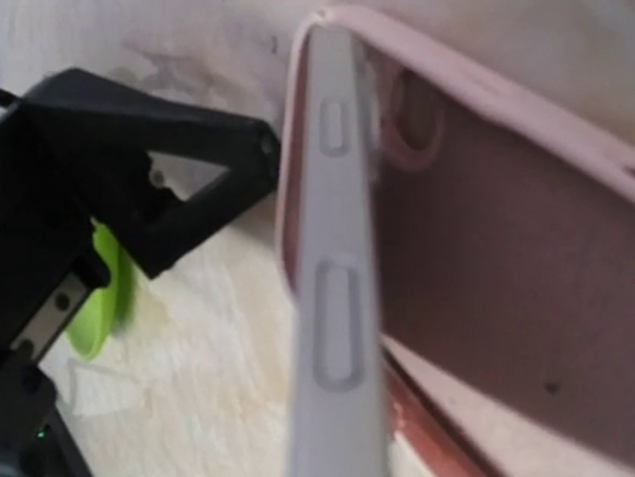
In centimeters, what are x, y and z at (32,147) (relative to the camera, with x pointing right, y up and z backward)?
(-8.3, 2.6, -21.4)

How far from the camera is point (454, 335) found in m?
0.15

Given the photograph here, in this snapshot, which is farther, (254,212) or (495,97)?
(254,212)

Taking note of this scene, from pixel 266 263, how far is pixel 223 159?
46 mm

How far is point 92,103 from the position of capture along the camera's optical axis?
200mm

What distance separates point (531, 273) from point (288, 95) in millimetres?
82

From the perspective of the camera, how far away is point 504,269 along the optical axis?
136 mm

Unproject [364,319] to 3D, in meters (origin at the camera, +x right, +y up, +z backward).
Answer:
(0.005, -0.008, -0.076)

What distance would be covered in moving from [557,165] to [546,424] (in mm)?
47

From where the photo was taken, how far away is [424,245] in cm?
15.4

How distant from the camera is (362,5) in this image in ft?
0.54

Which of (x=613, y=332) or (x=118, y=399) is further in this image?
(x=118, y=399)

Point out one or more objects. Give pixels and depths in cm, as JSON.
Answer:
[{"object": "phone case", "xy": [560, 267], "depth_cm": 12.4}]

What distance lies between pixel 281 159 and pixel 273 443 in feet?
0.32

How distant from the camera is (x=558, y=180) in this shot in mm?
122

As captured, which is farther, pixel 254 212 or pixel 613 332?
pixel 254 212

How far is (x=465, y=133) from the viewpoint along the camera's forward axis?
139 millimetres

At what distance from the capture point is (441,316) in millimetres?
153
